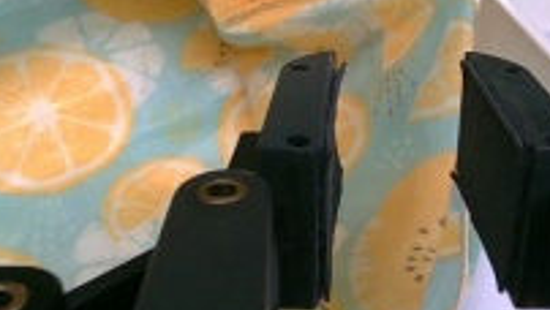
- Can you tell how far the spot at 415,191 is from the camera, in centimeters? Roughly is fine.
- It's 14 cm away.
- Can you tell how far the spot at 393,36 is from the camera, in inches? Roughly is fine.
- Around 7 in.
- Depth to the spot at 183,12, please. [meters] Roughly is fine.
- Close to 0.21 m.
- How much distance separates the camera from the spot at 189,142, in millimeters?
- The spot at 189,142 sits about 190 mm away.
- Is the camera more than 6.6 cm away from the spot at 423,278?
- yes
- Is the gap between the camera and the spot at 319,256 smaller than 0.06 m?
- no
